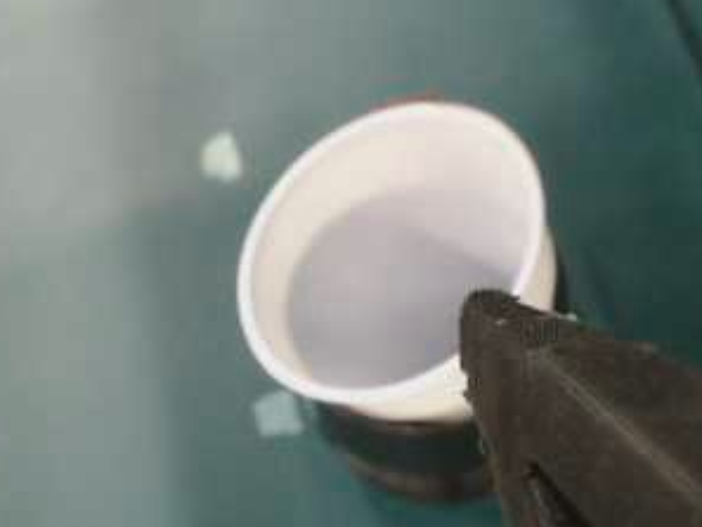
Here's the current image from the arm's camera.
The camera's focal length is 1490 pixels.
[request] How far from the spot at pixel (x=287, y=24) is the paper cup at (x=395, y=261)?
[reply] 13.4 cm
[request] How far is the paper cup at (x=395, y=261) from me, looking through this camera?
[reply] 40.6 cm
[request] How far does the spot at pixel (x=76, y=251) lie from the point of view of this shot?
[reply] 47.8 cm
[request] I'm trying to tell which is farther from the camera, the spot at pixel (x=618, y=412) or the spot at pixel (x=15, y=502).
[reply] The spot at pixel (x=15, y=502)
